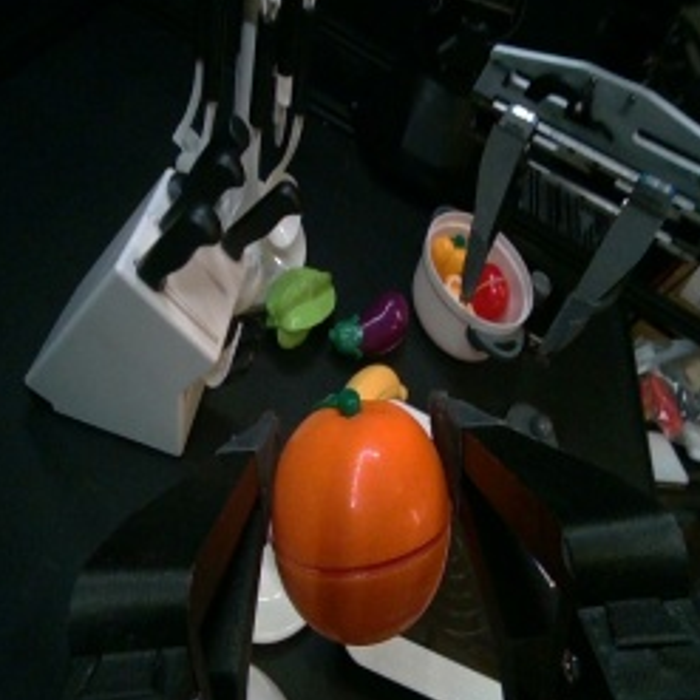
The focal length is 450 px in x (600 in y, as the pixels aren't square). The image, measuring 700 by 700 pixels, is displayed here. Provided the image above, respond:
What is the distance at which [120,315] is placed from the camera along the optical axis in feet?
0.730

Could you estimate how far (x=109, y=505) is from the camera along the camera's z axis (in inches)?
10.54

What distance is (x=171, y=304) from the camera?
0.220 meters

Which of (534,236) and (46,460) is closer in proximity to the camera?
(46,460)

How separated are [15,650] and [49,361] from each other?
115 millimetres

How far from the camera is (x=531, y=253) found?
503mm

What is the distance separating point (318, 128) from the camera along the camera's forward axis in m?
0.497

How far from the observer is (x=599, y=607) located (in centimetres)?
7.1

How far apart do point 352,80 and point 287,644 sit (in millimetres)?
457

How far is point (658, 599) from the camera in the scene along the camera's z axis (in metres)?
0.072

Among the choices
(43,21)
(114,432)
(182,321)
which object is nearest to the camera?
(182,321)

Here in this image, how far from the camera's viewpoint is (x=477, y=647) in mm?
265

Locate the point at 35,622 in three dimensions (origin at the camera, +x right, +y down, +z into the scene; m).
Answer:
(-0.168, 0.109, 0.233)

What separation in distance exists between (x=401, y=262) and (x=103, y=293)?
286mm

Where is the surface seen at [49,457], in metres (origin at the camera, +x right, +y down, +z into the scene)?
(-0.185, 0.050, 0.270)

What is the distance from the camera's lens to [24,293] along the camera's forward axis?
31.2 centimetres

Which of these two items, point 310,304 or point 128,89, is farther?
point 128,89

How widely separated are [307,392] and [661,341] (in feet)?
1.592

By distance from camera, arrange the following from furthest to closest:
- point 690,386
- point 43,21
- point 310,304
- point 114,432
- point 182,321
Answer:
point 690,386 > point 43,21 > point 310,304 > point 114,432 > point 182,321

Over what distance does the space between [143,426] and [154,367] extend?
0.049 metres

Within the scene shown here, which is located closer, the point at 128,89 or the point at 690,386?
the point at 128,89

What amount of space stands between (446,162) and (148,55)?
12.96 inches

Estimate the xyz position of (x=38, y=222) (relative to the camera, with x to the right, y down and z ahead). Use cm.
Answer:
(-24.2, -7.4, 34.1)
